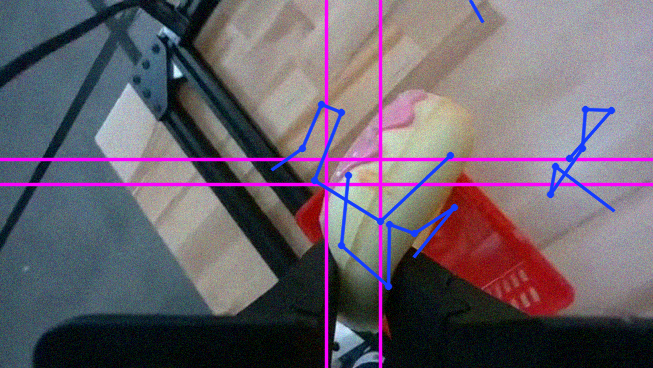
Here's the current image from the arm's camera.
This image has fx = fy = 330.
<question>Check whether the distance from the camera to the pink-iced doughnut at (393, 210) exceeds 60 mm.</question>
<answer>yes</answer>
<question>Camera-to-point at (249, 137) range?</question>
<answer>308 mm or so.</answer>
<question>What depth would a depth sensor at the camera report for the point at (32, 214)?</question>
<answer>2033 mm or so.</answer>
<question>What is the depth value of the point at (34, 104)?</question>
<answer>Looks like 1874 mm.</answer>
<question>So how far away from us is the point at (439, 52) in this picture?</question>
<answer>It's roughly 252 mm from the lens.</answer>
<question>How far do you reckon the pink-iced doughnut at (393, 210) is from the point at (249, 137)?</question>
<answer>Estimated: 251 mm.</answer>
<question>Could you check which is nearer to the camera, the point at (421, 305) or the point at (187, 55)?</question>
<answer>Should be the point at (421, 305).</answer>
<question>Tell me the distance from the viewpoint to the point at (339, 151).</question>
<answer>Depth: 293 mm.</answer>
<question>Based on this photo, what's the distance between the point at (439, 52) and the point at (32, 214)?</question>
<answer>Estimated: 2643 mm.</answer>
